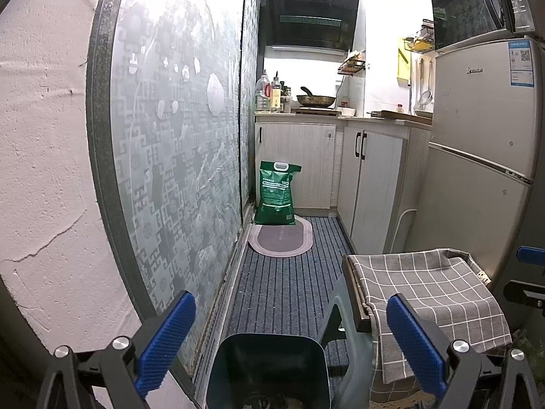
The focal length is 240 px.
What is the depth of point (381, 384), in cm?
25.8
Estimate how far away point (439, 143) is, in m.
0.573
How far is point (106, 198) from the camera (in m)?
0.234
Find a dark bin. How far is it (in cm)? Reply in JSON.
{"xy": [251, 364], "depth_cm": 51.3}
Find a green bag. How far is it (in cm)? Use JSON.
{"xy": [275, 209], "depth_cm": 157.6}
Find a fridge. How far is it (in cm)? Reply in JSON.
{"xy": [478, 178], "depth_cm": 41.4}
